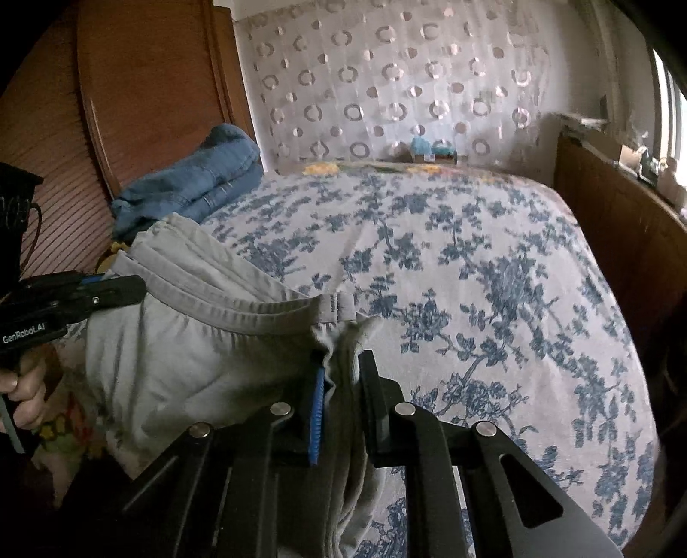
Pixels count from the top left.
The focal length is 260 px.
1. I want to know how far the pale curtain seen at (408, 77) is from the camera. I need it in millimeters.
1461 mm
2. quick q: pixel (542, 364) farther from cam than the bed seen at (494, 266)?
no
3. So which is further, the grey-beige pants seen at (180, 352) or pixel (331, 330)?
the grey-beige pants seen at (180, 352)
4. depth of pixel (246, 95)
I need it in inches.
70.8 in
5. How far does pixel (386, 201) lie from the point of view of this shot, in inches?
13.9 in
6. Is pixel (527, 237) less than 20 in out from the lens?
yes
